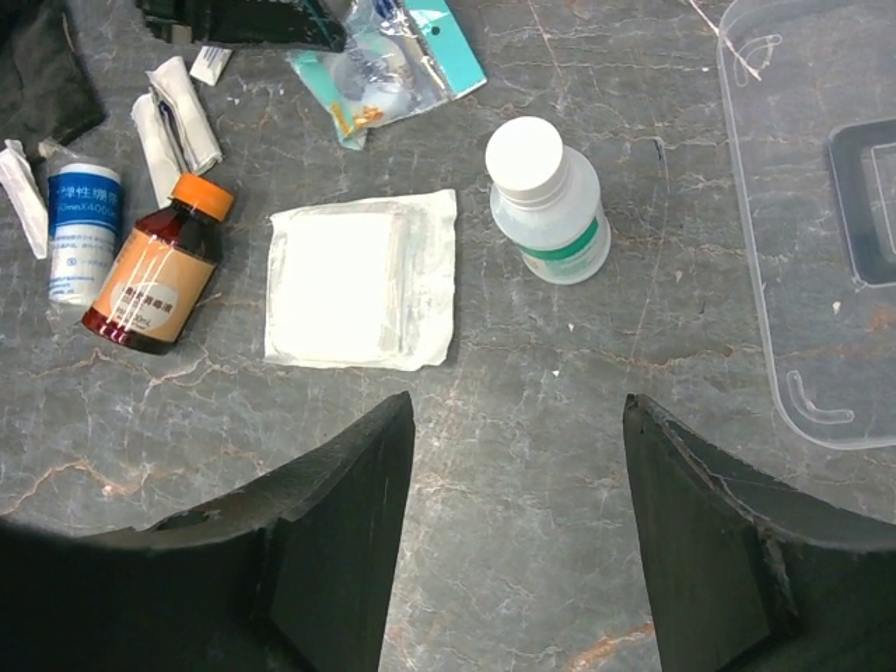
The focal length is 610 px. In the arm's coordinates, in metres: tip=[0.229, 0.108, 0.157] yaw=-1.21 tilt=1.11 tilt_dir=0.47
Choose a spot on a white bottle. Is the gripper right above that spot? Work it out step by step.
White bottle: at (545, 195)
Going straight down, the gripper lands at: (587, 435)
Offset right in the picture ≈ -0.003 m
Offset up in the picture ≈ 0.082 m
Picture right, in the arm's axes = (cos(yaw), sin(yaw)) = (cos(-1.21), sin(-1.21)) = (0.353, -0.936)
Picture up, in the arm's axes = (-sin(yaw), cos(yaw)) = (0.936, 0.353)
Move = offset right × picture right + offset up × picture up = -0.003 × (0.353, -0.936) + 0.082 × (0.936, 0.353) = (0.076, 0.032) m
New position = tip + move = (0.229, 0.108) + (0.076, 0.032) = (0.305, 0.140) m
Length of the move = √(0.076² + 0.032²) = 0.082 m
Lined up (within 0.02 m)? 0.082 ≥ 0.02, so no
